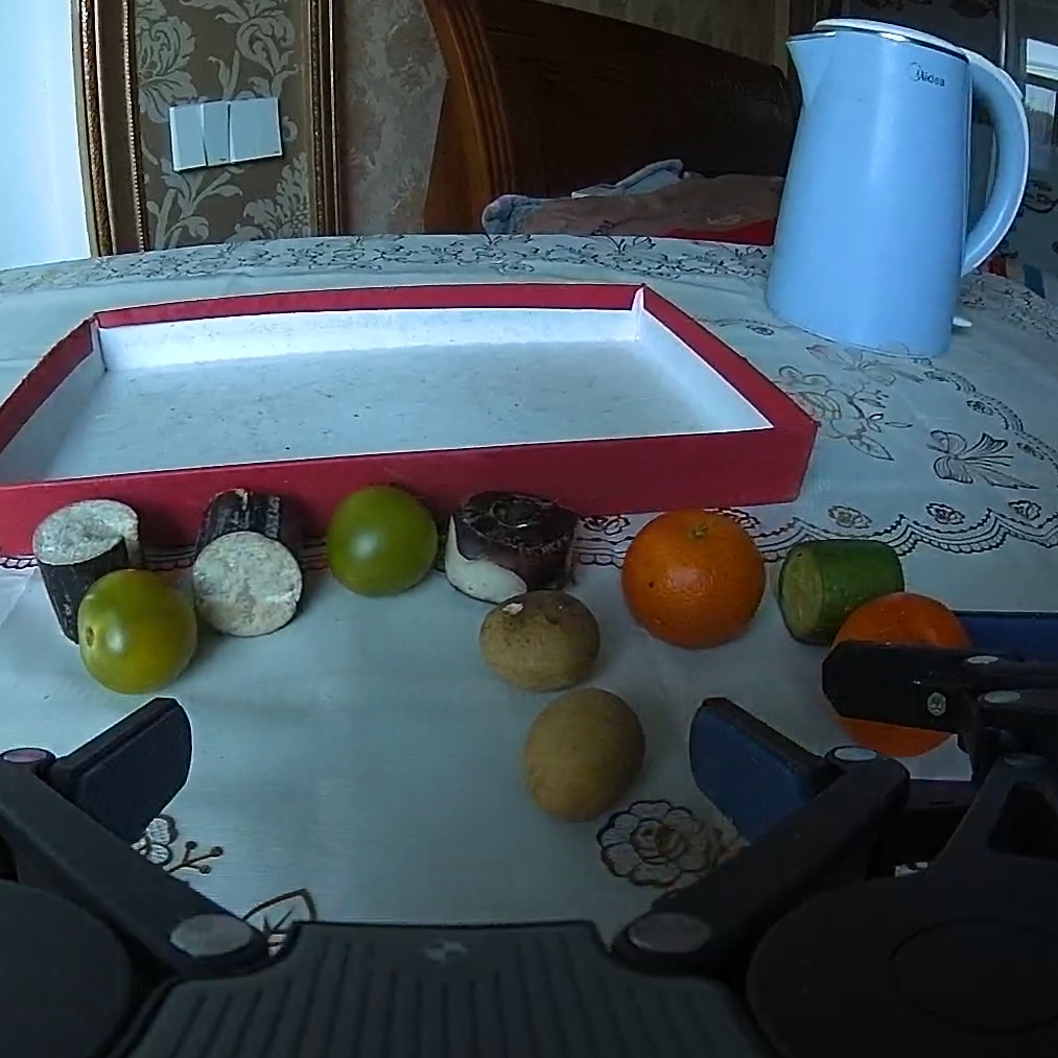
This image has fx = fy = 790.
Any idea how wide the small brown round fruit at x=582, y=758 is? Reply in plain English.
In reality, the small brown round fruit at x=582, y=758 is 1.2 inches wide.
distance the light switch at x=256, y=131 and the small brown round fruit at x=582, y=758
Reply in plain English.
From the light switch at x=256, y=131 to the small brown round fruit at x=582, y=758 it is 41.7 inches.
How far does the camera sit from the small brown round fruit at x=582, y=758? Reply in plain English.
The small brown round fruit at x=582, y=758 is at a depth of 6.4 inches.
